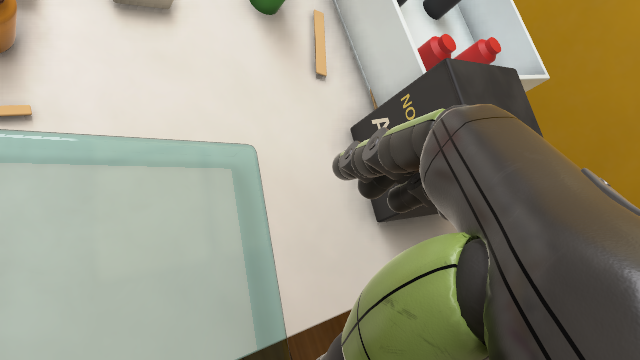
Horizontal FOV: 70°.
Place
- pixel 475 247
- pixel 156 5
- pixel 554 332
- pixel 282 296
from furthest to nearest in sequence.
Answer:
1. pixel 156 5
2. pixel 282 296
3. pixel 475 247
4. pixel 554 332

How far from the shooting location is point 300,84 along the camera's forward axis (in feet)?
1.90

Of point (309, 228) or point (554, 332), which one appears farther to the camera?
point (309, 228)

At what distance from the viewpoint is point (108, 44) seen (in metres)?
0.46

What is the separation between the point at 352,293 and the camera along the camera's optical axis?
51.1 centimetres

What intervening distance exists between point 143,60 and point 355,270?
32.1 cm

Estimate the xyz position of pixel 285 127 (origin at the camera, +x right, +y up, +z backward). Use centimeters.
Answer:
(-4.1, 6.2, -54.2)

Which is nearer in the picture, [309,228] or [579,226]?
[579,226]

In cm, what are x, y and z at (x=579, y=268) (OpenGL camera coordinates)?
(4.2, -1.4, -7.4)

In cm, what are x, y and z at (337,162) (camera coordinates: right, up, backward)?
(0.8, 0.8, -21.8)

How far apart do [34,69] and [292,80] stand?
0.907 feet

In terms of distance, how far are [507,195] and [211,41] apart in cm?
48.9

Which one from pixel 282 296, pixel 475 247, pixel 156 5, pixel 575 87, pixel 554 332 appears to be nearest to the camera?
pixel 554 332

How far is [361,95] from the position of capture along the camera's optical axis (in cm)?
63.6

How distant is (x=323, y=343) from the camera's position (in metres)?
1.30

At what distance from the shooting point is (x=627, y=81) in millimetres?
1197

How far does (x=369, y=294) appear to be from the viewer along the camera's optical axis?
0.11 m

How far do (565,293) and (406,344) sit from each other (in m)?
0.04

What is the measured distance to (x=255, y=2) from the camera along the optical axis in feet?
1.89

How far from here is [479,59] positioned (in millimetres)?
729

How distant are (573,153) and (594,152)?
5.6 centimetres

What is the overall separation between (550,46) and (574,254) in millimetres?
1460

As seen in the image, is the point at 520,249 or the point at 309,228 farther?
the point at 309,228
